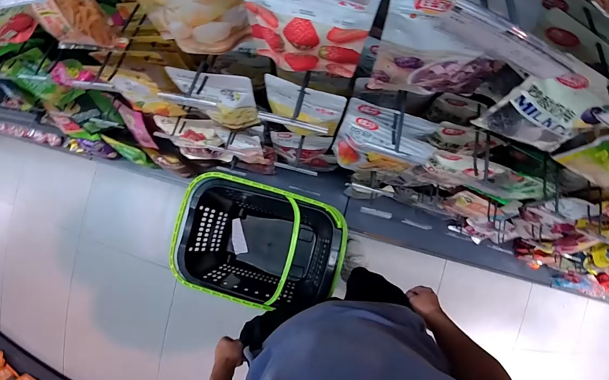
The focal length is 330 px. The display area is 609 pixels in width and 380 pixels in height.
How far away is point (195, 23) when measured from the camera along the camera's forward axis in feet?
1.225

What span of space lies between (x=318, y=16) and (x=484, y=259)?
1381 millimetres

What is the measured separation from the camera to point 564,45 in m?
0.267

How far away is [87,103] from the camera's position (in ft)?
2.758

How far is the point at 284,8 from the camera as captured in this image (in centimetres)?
29.6

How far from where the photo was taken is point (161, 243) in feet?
5.059

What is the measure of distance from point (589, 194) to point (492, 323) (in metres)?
1.205

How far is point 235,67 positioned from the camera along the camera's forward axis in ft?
2.139

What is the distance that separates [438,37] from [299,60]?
172 mm

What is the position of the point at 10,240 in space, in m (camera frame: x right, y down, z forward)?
(-1.682, 0.253, 1.323)

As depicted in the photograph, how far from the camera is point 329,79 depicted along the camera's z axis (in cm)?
60.7

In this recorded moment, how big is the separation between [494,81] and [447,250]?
40.01 inches

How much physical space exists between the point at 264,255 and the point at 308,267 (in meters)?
0.196

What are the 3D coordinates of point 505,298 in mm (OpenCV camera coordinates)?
(1062, 551, 1439)

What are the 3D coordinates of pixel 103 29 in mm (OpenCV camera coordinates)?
(-283, -236, 371)

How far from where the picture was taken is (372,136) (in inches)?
22.18

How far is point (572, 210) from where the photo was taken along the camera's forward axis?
0.562 m

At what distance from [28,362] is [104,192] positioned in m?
1.034
